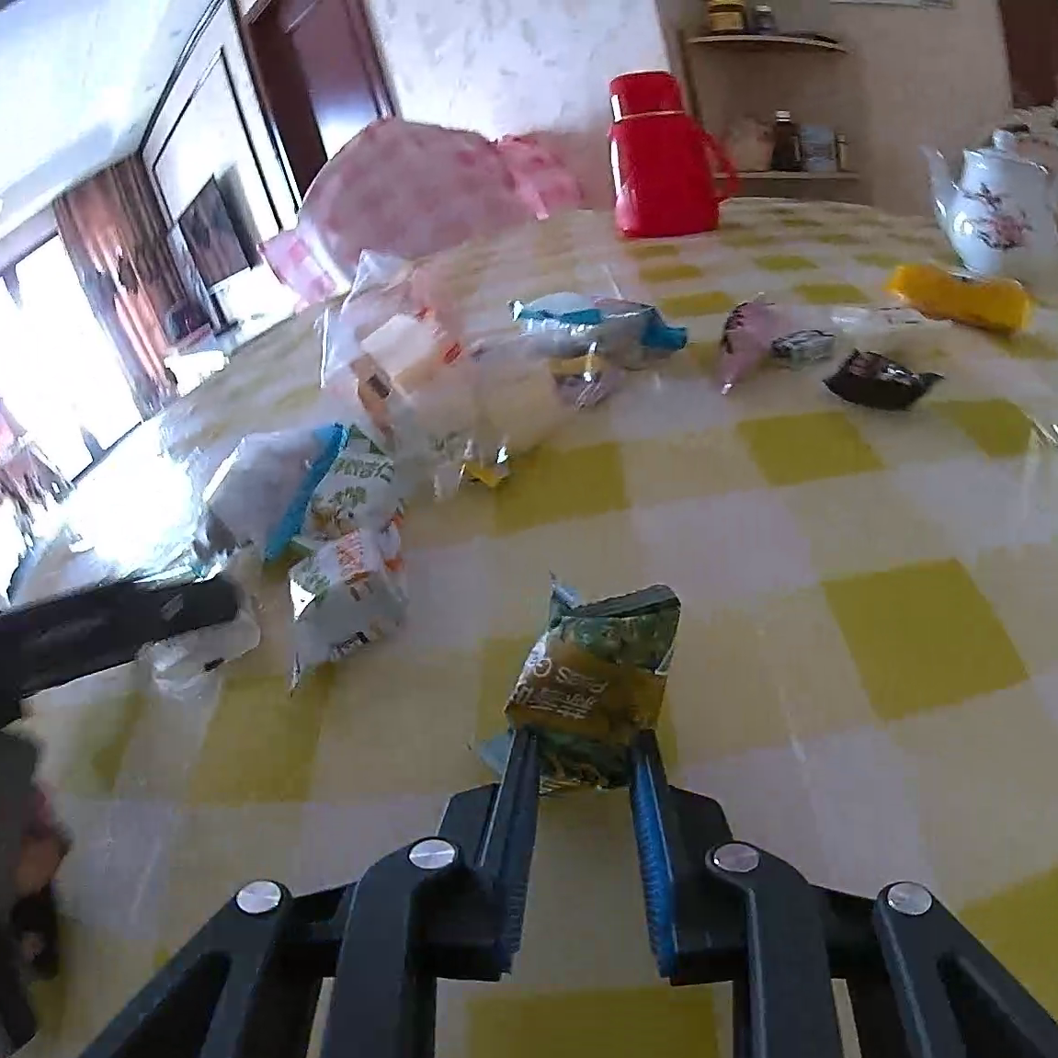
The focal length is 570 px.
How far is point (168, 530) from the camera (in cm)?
31.1
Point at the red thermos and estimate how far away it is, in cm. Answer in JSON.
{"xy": [664, 155], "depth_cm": 52.4}
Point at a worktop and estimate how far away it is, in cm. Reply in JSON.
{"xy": [930, 642], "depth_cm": 15.1}
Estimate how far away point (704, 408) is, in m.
0.267
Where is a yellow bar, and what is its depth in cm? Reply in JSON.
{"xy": [962, 298], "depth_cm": 29.0}
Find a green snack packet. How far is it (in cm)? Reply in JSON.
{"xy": [599, 665], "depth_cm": 11.9}
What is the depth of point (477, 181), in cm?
106.3
